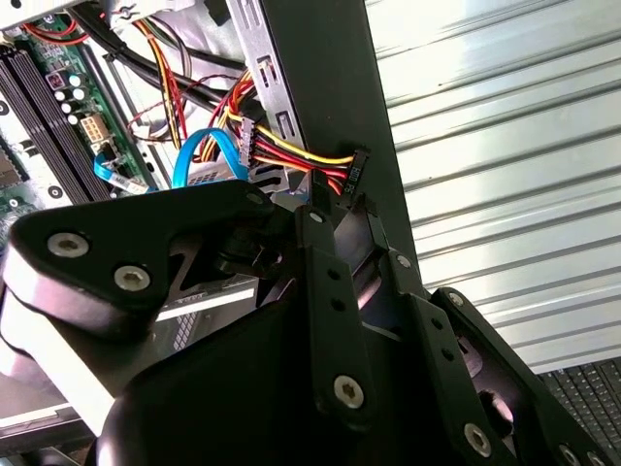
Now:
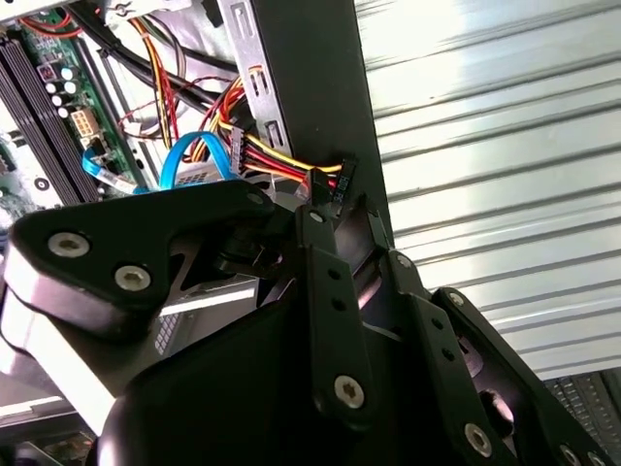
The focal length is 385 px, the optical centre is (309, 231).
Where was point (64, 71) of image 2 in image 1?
[72, 78]
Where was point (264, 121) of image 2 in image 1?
[275, 112]
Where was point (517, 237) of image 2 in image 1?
[531, 222]
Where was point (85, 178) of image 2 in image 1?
[98, 183]
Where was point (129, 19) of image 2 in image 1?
[133, 22]
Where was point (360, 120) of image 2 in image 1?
[372, 109]
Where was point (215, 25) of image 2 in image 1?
[219, 24]
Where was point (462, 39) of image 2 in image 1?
[467, 24]
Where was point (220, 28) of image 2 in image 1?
[224, 26]
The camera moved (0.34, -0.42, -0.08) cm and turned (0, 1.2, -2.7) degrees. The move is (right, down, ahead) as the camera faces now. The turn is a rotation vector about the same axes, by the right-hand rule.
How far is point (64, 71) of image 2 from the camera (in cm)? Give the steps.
Same point in image 1: (72, 78)
Lens distortion: small
Corrected for the turn = (72, 78) rotated by (0, -1.2, 2.7) degrees = (68, 65)
Shift in y = 65 - 71 = -6 px, too small to triangulate
Depth: about 28.1 cm
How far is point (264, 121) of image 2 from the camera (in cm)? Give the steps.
Same point in image 1: (275, 112)
Lens distortion: small
Corrected for the turn = (275, 112) rotated by (0, -1.2, 2.7) degrees = (273, 110)
Shift in y = 110 - 121 = -11 px
Pixels from centre = 110 - 231 = -121 px
Depth = (focal length * move down - pixels from centre * move ahead) / shift = (385 * (-0.42) - (-121) * (-0.08)) / (-11) = (-161.7 - 9.68) / (-11) = -171.38 / (-11) = 15.6 cm
